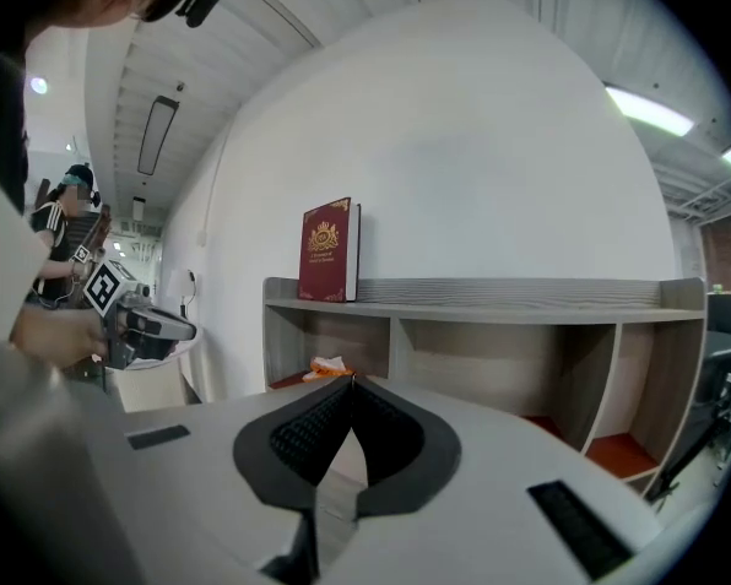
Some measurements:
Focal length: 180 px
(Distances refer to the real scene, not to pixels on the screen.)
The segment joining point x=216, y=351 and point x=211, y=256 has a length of 55.1 cm.
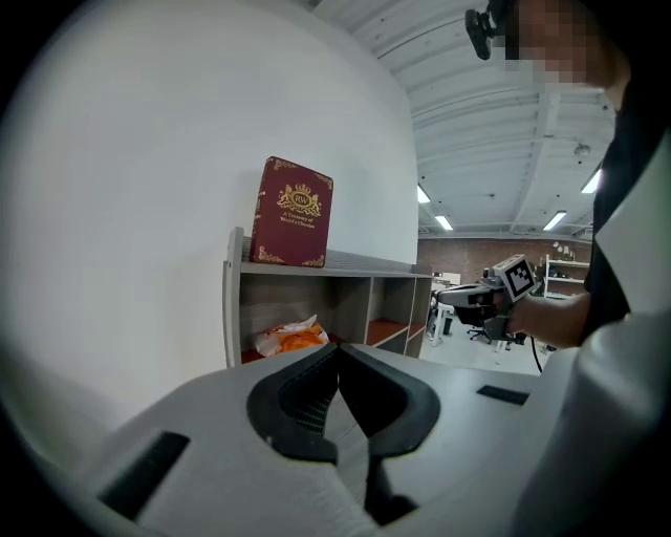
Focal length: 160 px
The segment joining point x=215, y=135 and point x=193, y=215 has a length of 18.8 cm.
